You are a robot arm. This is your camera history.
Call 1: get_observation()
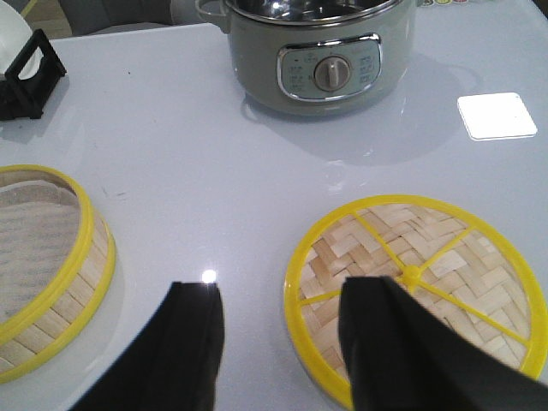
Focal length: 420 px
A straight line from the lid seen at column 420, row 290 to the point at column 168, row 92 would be 0.465 m long.
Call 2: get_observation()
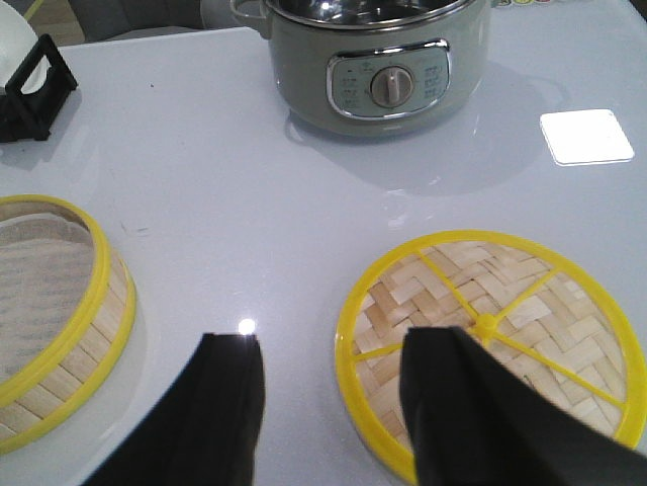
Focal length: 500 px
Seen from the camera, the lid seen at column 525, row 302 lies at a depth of 0.374 m.
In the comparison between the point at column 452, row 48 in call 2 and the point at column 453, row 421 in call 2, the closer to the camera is the point at column 453, row 421 in call 2.
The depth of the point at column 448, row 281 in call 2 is 0.395 m.
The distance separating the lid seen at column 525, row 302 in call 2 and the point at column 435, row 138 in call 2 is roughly 0.242 m.
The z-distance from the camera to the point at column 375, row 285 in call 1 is 0.106 m.
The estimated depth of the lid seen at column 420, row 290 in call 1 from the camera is 0.353 m.
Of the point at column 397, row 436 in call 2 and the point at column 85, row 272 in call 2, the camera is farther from the point at column 85, row 272 in call 2.
